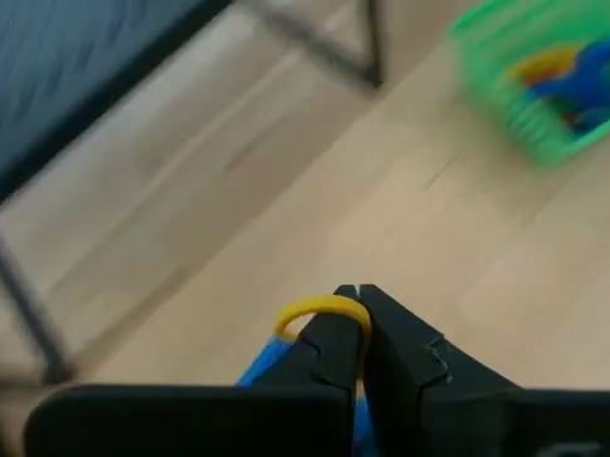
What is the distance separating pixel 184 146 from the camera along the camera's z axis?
34.1 cm

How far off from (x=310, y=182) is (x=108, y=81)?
0.164 metres

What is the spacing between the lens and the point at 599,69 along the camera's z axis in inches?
9.82

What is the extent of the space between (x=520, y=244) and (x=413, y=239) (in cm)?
6.6

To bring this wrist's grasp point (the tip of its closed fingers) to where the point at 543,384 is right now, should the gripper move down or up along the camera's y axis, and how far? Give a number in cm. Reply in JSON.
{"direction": "down", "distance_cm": 6.8}

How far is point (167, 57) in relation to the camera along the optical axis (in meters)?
0.174

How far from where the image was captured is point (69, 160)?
0.362m

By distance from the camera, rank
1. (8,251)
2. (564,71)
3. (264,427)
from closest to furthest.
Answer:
1. (264,427)
2. (564,71)
3. (8,251)

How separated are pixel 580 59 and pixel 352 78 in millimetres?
156

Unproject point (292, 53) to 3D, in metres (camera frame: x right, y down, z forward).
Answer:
(-0.010, -0.149, 0.352)

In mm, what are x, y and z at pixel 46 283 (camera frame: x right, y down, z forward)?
(-200, 43, 321)

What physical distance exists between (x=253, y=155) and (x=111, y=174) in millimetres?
124

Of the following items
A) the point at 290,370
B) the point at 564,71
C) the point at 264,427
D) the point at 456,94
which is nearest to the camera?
the point at 264,427

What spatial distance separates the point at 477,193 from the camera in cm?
27.4

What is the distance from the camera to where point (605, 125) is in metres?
0.215

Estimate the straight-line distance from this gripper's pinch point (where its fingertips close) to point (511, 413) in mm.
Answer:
73

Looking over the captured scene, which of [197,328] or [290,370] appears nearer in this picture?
[290,370]

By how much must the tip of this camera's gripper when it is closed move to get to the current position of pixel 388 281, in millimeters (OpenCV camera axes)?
(41, 14, 157)

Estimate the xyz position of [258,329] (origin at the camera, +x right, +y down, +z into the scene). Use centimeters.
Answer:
(-3.1, 6.7, 27.3)

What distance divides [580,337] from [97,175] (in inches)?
14.55

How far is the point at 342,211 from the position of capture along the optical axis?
0.954ft

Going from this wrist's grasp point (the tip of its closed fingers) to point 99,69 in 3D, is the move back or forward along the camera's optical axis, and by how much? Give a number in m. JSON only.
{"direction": "forward", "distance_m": 0.057}

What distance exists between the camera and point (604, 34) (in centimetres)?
29.1

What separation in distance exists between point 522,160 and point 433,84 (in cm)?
8.9

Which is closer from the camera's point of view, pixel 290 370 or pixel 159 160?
pixel 290 370

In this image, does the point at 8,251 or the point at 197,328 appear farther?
the point at 8,251

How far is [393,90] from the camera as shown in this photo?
31.7 centimetres
